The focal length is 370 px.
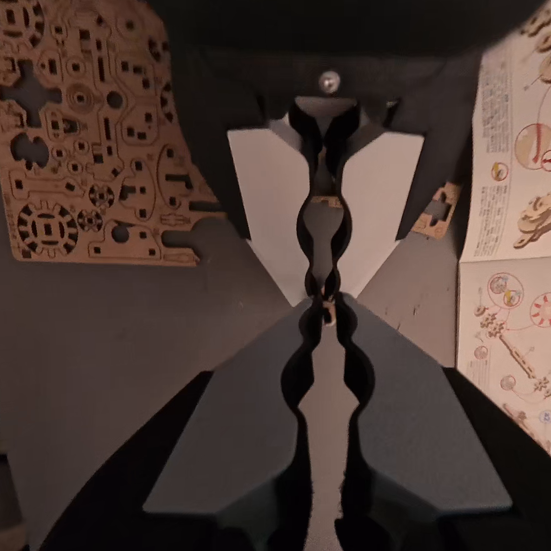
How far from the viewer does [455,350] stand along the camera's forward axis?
217 millimetres

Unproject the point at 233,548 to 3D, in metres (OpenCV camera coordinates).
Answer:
(-0.007, 0.042, 0.054)

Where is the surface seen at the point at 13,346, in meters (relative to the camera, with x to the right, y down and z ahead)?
(-0.153, 0.046, 0.246)

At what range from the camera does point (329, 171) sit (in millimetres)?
205

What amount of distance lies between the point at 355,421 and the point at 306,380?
30 mm

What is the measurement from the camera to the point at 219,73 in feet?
0.385

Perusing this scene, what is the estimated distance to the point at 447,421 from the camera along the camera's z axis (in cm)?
7.2

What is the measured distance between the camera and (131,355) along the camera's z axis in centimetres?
23.9

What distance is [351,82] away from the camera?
112 millimetres

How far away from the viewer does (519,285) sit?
0.206 meters

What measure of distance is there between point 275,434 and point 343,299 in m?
0.061

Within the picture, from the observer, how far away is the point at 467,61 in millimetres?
110

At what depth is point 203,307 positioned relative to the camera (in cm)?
23.1

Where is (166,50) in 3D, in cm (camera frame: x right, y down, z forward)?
(-5.1, -10.8, 21.8)
